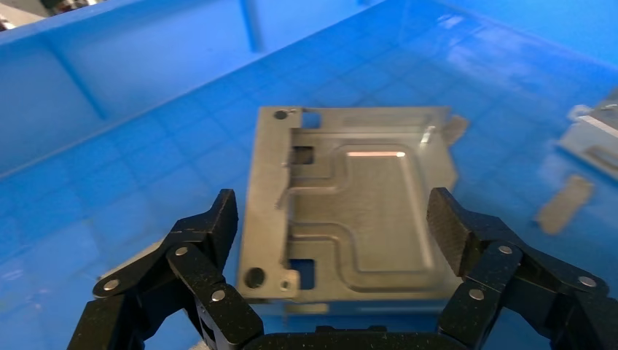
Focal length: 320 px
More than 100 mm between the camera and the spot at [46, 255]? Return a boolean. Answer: True
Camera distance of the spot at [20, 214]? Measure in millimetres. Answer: Roughly 172 mm
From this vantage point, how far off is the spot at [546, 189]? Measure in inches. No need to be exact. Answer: Roughly 7 in
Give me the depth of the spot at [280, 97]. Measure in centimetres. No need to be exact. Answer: Roughly 22 cm
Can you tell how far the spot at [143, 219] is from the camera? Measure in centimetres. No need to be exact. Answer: Roughly 17 cm
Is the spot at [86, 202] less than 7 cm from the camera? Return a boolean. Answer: False
